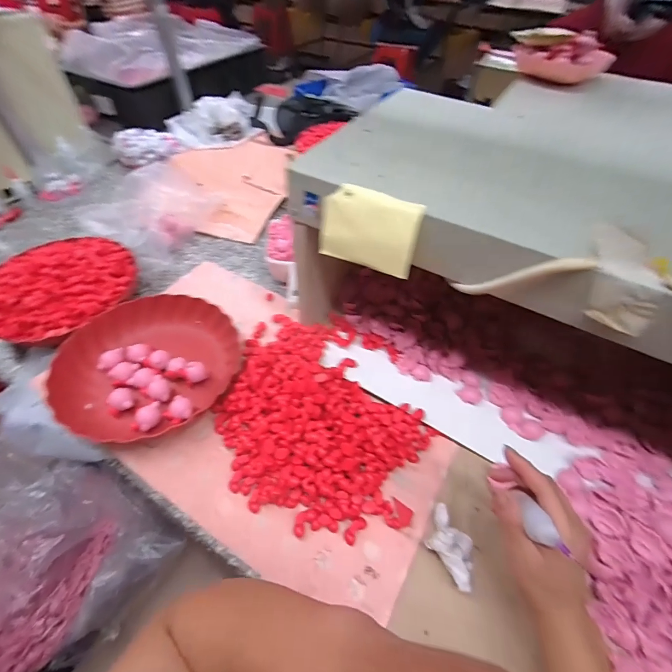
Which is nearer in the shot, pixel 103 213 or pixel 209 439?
pixel 209 439

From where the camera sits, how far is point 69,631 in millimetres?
758

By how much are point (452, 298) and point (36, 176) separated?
37.12 inches

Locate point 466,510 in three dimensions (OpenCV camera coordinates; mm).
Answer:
(156, 207, 407)

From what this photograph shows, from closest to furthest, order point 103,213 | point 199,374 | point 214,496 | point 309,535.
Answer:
point 309,535, point 214,496, point 199,374, point 103,213

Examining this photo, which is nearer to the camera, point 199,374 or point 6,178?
point 199,374

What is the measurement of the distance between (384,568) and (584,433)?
0.31 m

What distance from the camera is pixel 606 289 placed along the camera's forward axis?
0.27m

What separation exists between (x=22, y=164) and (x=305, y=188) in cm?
78.8

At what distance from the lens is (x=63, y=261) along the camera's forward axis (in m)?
0.55

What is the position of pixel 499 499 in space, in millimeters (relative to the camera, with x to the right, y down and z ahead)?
(143, 143, 300)

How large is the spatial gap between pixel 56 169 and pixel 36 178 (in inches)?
1.90

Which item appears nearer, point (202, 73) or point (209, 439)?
point (209, 439)

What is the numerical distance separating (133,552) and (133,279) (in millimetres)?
699

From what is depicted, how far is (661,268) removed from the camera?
0.26 m

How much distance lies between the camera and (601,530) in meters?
0.38

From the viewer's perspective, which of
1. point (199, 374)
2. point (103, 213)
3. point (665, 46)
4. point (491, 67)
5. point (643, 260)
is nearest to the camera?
point (643, 260)

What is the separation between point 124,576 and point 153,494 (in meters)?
0.63

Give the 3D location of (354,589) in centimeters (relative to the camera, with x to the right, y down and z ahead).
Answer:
(2.0, 26.6, 35.9)

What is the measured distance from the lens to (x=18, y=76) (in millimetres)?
767

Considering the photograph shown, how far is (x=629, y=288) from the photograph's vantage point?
263 millimetres

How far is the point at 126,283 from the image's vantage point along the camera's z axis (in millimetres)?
574

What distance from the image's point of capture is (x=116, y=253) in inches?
23.46
